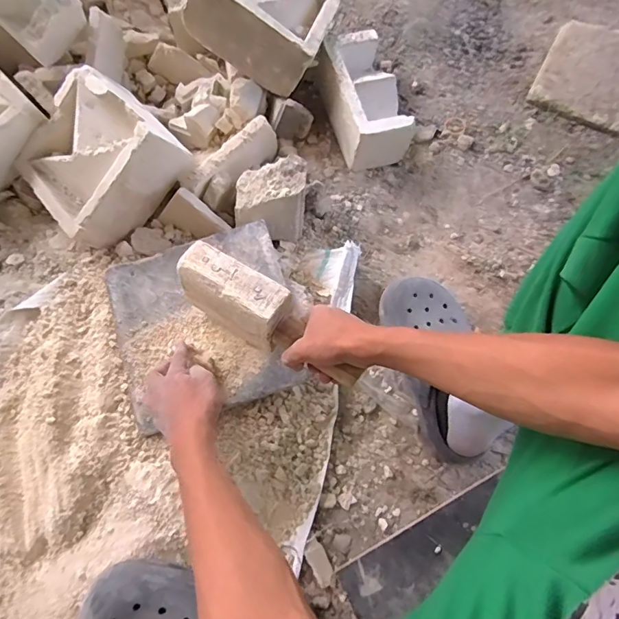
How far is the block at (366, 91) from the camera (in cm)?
80.4
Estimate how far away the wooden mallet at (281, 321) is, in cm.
56.1
